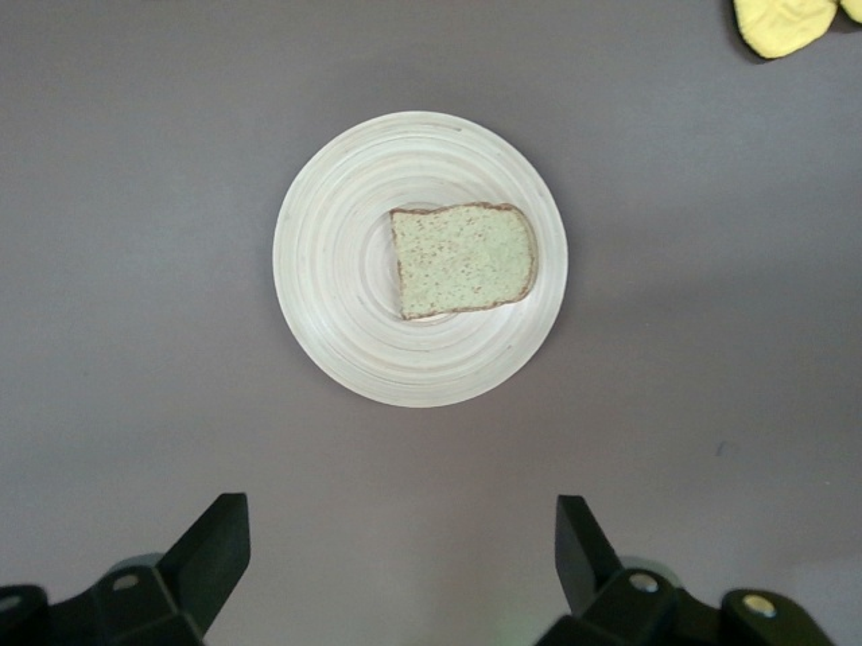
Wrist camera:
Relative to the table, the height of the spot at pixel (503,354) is 32mm.
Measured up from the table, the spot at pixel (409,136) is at 34mm.
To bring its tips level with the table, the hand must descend 432mm.
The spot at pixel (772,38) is 16mm above the table.
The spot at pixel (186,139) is 0mm above the table.
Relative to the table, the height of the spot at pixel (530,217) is 40mm.
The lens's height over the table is 580mm.
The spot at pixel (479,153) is 35mm above the table.
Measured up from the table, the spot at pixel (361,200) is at 16mm.
